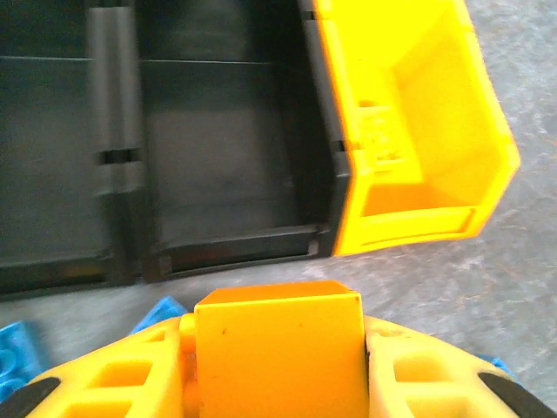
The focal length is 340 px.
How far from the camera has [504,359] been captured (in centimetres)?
26.9

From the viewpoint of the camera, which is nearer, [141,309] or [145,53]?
[141,309]

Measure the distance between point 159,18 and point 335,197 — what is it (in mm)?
165

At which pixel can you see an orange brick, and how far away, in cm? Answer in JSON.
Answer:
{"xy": [278, 348], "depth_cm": 7.9}

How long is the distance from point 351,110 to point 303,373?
0.16 m

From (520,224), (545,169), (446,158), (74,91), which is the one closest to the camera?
(74,91)

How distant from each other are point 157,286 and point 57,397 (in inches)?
6.59

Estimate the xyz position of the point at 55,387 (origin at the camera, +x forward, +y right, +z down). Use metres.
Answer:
(0.061, -0.040, 0.032)

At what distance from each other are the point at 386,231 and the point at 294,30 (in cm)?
14.7

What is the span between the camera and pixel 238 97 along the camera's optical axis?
10.65 inches

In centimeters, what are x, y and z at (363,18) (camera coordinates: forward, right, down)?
(25.7, 6.7, -14.5)

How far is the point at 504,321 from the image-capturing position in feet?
0.92

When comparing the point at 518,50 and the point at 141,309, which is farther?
the point at 518,50

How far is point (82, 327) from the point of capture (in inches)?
8.11

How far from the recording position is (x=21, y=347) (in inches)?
6.99

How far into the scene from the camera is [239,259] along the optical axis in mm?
207

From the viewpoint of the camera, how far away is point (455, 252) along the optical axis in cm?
28.6

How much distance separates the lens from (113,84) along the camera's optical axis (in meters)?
0.17
